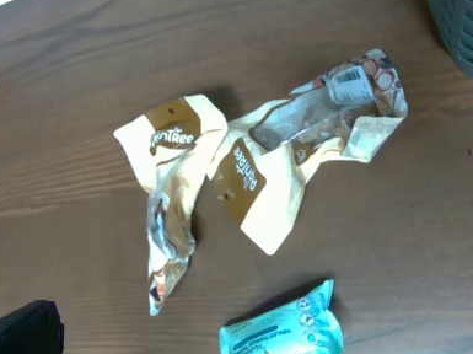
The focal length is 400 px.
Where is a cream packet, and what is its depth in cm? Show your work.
Pixel: (333, 123)
Endpoints: (229, 209), (386, 58)
Apparent span = √((386 - 229)² + (209 - 58)²) = 218 px
True span ≈ 21.8 cm
Depth = focal length · true span / apparent span = 400 · 21.8 / 218 = 40.0 cm
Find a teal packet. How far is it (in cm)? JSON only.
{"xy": [297, 330], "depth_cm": 33.9}
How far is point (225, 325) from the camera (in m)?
0.41
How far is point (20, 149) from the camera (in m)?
0.55
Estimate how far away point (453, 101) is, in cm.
38.1
